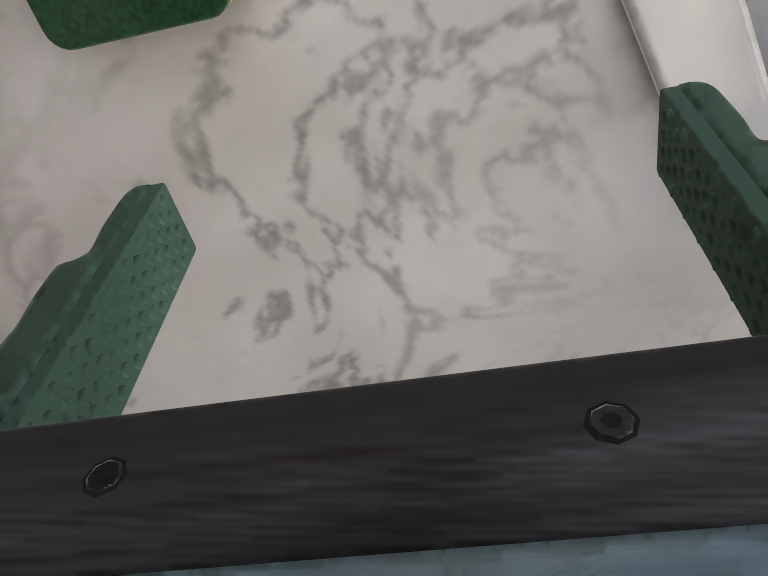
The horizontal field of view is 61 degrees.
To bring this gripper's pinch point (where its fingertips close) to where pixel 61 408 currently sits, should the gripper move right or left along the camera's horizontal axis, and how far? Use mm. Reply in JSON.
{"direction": "left", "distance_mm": 58}

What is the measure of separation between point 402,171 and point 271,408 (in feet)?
0.715

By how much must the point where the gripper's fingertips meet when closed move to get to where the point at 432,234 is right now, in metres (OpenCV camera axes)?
(0.017, 0.001, 0.146)

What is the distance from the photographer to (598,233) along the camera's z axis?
293 millimetres

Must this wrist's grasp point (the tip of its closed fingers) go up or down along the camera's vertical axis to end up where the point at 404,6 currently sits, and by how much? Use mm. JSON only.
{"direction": "up", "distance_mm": 76}

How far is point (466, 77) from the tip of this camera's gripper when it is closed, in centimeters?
11.8

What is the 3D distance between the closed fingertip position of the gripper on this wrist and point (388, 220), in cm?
14.3

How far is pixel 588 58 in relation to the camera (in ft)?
0.802

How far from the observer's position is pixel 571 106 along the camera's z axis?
0.842 feet

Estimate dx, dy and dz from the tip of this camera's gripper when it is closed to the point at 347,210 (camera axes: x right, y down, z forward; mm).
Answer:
(-21, -9, 140)

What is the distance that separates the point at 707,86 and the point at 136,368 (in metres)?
0.127

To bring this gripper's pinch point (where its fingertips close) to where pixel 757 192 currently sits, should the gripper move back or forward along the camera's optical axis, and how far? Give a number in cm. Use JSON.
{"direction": "back", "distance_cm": 5.0}

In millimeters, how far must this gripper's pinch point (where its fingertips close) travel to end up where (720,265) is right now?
69

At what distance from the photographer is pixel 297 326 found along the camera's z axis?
1.100ft

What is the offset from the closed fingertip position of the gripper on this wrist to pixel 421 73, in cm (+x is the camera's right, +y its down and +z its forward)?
(1.0, -5.7, 10.0)

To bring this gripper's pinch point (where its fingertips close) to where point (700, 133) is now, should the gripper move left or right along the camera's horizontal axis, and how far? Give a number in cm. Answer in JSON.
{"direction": "right", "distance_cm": 5.2}

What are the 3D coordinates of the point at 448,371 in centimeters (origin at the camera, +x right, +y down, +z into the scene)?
(3.5, 4.5, 35.2)

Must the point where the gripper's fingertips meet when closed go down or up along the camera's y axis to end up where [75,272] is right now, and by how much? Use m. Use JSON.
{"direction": "down", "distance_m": 0.023}

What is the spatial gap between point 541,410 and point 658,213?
25.1 centimetres

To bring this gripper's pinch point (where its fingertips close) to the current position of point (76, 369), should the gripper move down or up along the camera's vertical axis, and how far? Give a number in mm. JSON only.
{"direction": "down", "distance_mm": 40}
